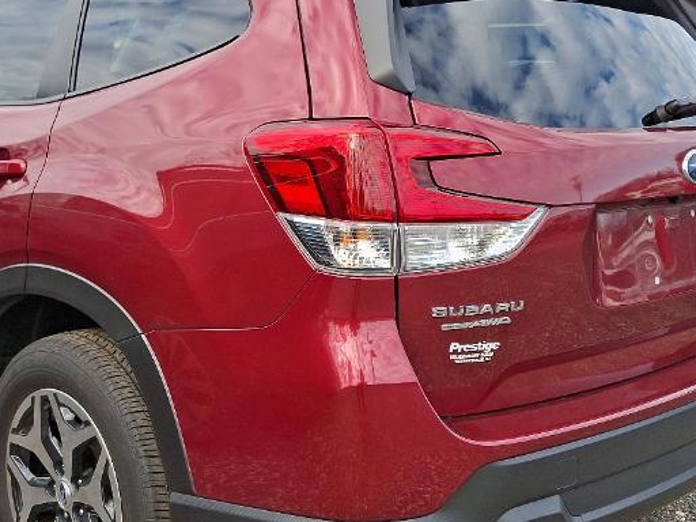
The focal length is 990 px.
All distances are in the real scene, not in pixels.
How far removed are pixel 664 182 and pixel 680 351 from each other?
0.41 m

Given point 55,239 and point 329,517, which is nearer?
point 329,517

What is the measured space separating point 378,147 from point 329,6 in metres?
0.34

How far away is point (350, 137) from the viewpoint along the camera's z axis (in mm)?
1806

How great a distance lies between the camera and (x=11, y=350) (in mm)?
2621

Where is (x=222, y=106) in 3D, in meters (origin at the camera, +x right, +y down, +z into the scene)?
(-0.25, -0.31, 1.98)

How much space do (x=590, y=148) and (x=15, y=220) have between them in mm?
1326

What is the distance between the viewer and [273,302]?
185 centimetres

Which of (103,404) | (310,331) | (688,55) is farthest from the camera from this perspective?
(688,55)

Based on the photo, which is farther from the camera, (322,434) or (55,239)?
(55,239)

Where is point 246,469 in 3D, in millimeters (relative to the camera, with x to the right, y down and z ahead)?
(-201, 412, 1945)

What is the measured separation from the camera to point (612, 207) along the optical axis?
2.08 meters

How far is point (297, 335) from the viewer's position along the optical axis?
183 centimetres

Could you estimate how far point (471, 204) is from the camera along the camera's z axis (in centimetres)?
184

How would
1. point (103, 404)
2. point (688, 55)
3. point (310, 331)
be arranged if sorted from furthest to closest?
point (688, 55)
point (103, 404)
point (310, 331)

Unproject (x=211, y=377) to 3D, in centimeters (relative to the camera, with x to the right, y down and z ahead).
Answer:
(-27, 23, 195)

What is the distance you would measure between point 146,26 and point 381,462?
114cm

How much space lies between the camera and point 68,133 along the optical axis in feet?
7.41

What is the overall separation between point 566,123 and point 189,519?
1.13 m

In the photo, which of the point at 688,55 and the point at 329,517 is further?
the point at 688,55

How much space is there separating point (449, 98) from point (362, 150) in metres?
0.24

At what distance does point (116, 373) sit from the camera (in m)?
2.16

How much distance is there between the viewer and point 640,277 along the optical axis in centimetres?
219
